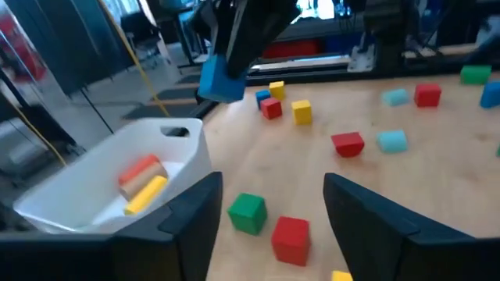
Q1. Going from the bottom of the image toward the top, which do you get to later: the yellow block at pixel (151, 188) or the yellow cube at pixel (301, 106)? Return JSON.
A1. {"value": "the yellow cube"}

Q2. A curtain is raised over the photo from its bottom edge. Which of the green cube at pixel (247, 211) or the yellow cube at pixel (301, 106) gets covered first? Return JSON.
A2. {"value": "the green cube"}

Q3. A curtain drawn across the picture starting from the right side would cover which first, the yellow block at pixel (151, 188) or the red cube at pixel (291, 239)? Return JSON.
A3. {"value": "the red cube"}

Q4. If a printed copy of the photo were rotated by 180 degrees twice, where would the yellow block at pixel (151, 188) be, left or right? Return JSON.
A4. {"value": "left"}

